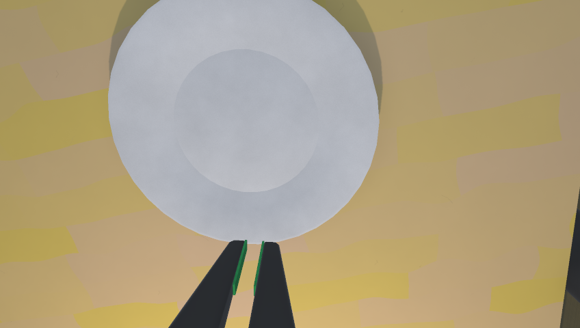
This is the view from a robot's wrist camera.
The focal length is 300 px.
[request] Let me check the distance from point (466,56) to the plate @ (243,115). Report lengths in cm. Reply in plain English.
[reply] Looks like 21.0 cm.
[request] Need depth of point (572,193) from the camera. Report lengths in cm. Reply in plain English.
[reply] Roughly 31.5 cm.
[request] is the plate @ (243,115) closer than 10 cm to the camera
True or false?
[reply] false
[request] Checking: how far is point (466,56) from my camera right now (cm)? Reply in plain English.
[reply] 27.1 cm.
[request] Give me the depth of point (142,18). Report lengths in cm. Reply in plain English.
[reply] I'd estimate 25.0 cm.
[request] Which has the larger distance to the camera, point (15,275) or point (375,40)? Reply in plain English.
[reply] It would be point (15,275).
[request] Is point (162,309) more distant from the camera than 80 cm? True or false?
[reply] false
